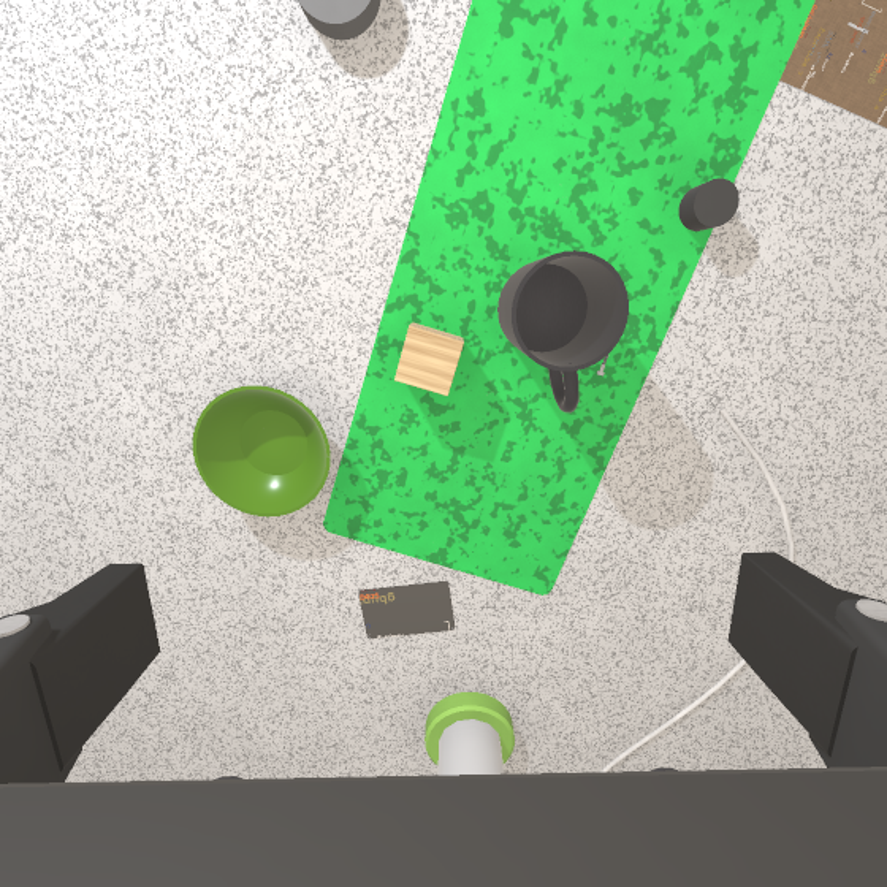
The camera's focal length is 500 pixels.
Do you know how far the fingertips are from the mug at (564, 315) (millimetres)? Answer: Around 344 mm to the mug at (564, 315).
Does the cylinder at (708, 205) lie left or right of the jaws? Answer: Going by the photo, right.
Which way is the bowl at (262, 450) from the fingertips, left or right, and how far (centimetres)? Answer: My estimate is 15.3 cm left.
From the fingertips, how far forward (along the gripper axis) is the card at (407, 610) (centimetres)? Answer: About 33.6 cm, forward only.
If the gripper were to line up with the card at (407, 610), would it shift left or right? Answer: Should be left.
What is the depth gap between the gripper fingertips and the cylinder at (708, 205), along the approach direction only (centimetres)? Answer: Roughly 30.3 cm.
